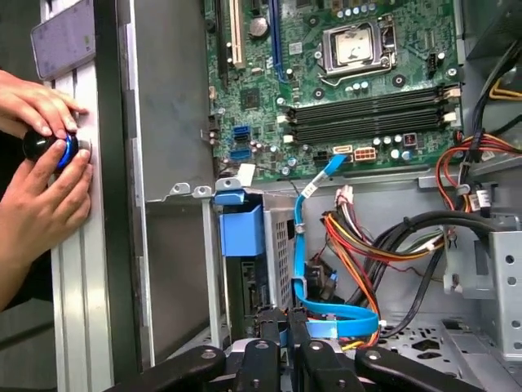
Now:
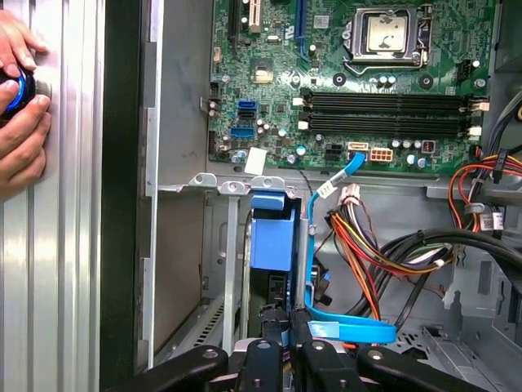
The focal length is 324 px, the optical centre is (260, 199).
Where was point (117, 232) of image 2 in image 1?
[116, 237]
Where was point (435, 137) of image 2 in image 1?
[414, 129]
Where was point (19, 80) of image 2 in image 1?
[66, 141]
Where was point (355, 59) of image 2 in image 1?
[328, 73]
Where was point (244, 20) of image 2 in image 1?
[229, 60]
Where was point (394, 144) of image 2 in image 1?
[375, 142]
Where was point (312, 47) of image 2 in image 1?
[289, 71]
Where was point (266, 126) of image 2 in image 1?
[258, 145]
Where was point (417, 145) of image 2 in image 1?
[397, 140]
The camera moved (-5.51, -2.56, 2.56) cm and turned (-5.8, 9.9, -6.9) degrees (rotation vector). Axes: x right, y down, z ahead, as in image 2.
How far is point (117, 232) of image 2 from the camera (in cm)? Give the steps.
Match in image 1: (116, 237)
Lens distortion: small
Without the rotation = (116, 237) rotated by (5.8, -9.9, 6.9) degrees = (42, 183)
Parallax in x = 42 - 117 = -75 px
Pixels from centre = 42 - 260 = -218 px
Depth = (focal length * move right - pixels from centre * move ahead) / parallax = (324 * (-5.51) - (-218) * 2.56) / (-75) = (-1785.24 - (-558.08)) / (-75) = -1227.16 / (-75) = 16.4 cm
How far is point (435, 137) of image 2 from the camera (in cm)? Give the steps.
Match in image 1: (414, 129)
Lens distortion: small
Without the rotation = (414, 129) rotated by (5.8, -9.9, 6.9) degrees = (361, 115)
Parallax in x = 361 - 435 = -74 px
Pixels from centre = 361 - 260 = 101 px
Depth = (focal length * move right - pixels from centre * move ahead) / parallax = (324 * (-5.51) - 101 * 2.56) / (-74) = (-1785.24 - 258.56) / (-74) = -2043.8 / (-74) = 27.6 cm
